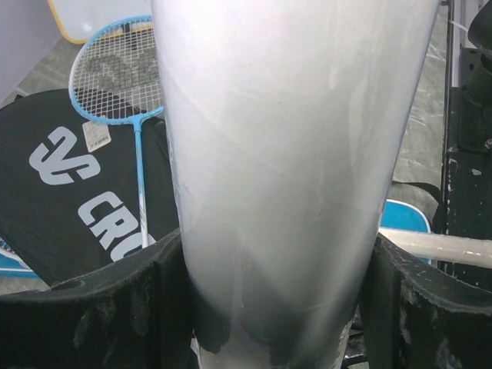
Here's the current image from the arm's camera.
For the white tube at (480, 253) to be kept by the crop, which half of the frame should be trimmed off, left or right? Format: JSON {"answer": "left"}
Which half of the photo should I crop off to keep the white tube, left or right? Format: JSON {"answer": "left"}
